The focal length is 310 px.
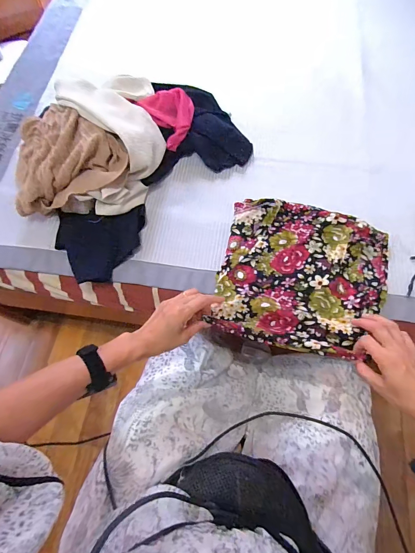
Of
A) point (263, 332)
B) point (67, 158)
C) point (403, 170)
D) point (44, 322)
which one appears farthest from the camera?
point (44, 322)

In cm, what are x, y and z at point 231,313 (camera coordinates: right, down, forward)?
(4.2, 6.6, 56.5)

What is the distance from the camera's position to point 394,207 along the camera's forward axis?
2.205 feet

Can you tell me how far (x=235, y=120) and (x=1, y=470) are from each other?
2.523 feet

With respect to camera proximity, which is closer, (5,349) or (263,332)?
(263,332)

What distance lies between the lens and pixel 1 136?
76.5 centimetres

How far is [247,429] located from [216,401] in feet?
0.242

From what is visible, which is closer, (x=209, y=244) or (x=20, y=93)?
(x=209, y=244)

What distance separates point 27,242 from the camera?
2.145ft

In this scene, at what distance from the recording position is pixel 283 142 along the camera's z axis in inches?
29.15

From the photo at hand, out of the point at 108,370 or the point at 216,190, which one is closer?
the point at 108,370

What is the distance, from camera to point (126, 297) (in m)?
0.649

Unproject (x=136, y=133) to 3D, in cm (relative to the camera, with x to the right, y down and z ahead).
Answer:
(-14.1, -28.2, 62.0)

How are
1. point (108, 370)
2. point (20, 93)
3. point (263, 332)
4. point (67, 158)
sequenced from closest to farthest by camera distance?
1. point (108, 370)
2. point (263, 332)
3. point (67, 158)
4. point (20, 93)

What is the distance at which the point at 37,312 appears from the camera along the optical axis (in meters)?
1.109

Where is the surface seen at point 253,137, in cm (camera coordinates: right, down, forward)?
(11.0, -32.9, 74.4)

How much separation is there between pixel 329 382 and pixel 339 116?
0.633 m

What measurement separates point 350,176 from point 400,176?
0.345 ft

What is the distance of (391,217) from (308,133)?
0.278 m

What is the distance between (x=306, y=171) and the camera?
714 mm

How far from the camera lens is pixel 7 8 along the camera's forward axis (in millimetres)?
1492

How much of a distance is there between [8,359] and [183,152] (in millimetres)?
997

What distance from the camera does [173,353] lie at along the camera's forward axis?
0.587 m
